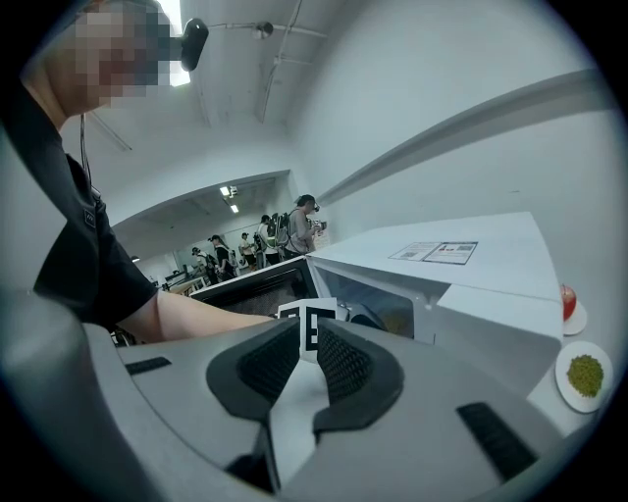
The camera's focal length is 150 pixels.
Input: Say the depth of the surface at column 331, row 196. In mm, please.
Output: Around 2213 mm.
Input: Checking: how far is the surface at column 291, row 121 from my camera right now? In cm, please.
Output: Around 207.4 cm.
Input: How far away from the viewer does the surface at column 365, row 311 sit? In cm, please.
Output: Around 24.8 cm.
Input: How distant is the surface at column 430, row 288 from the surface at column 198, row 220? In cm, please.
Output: Around 581.4 cm.
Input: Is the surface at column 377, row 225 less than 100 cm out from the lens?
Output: No.
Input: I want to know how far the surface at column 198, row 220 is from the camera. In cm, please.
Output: Around 424.5 cm.
